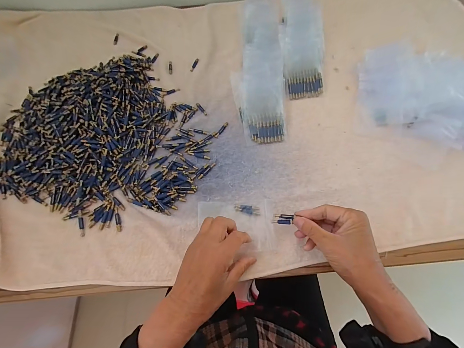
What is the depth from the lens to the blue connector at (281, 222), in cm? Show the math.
Edge pixels: (272, 221), (292, 222)
True size parallel to the image plane ≈ 2.8 cm
Size in pixels = √((292 - 272)² + (222 - 221)²) = 20 px
Focal length ≈ 220 px
Distance = focal length · true size / size in pixels = 220 · 2.8 / 20 = 30.8 cm
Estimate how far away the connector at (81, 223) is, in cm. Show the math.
Edge pixels: (80, 210), (82, 236)
True size parallel to the image plane ≈ 4.0 cm
Size in pixels = √((82 - 80)² + (236 - 210)²) = 26 px
Distance = focal length · true size / size in pixels = 220 · 4.0 / 26 = 33.8 cm
